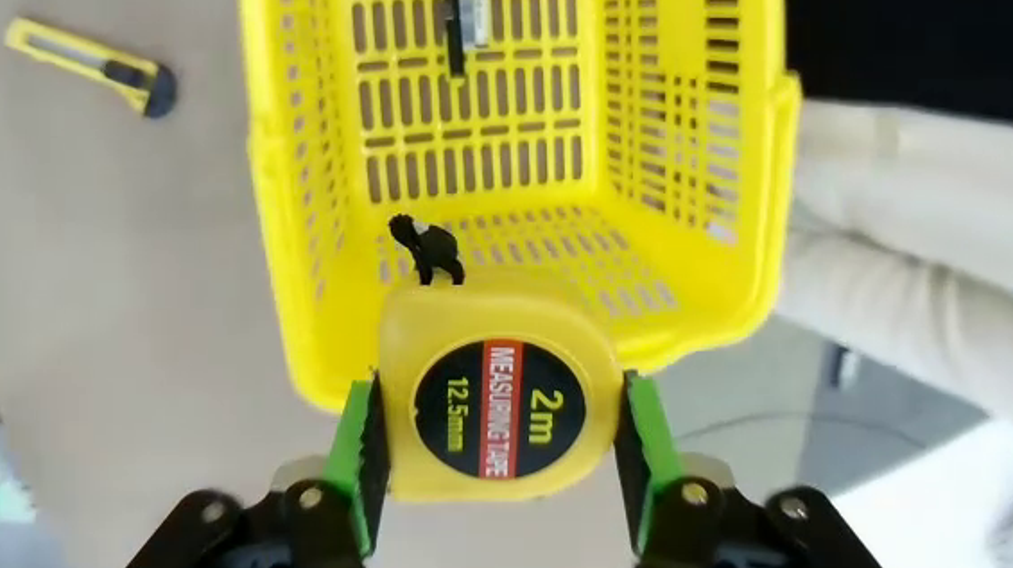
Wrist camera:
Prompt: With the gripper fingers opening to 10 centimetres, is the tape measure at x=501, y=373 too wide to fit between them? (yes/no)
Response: No.

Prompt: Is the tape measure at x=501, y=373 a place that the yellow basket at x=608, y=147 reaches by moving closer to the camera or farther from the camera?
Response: closer

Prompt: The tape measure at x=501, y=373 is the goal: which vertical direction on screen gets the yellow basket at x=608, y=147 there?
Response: down

